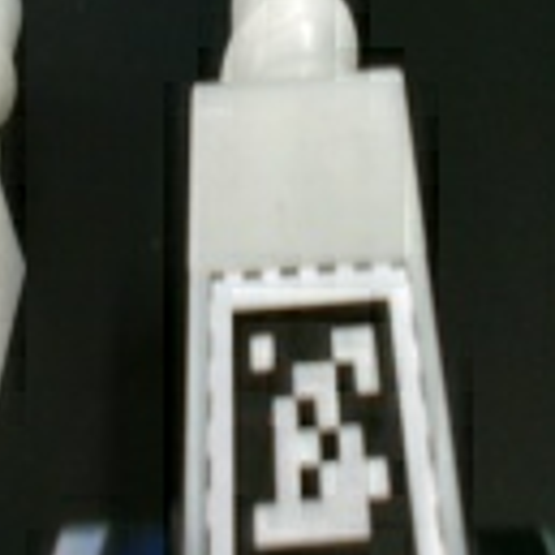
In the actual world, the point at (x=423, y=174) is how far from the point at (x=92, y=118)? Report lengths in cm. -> around 6.7 centimetres
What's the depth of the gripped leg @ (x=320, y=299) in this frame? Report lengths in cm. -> around 8.2 centimetres
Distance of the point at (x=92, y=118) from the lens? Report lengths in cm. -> around 13.8 centimetres
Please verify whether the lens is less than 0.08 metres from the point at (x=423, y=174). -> no
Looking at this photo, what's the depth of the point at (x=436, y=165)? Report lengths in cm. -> around 13.2 centimetres
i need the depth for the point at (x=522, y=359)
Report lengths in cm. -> around 11.8 centimetres
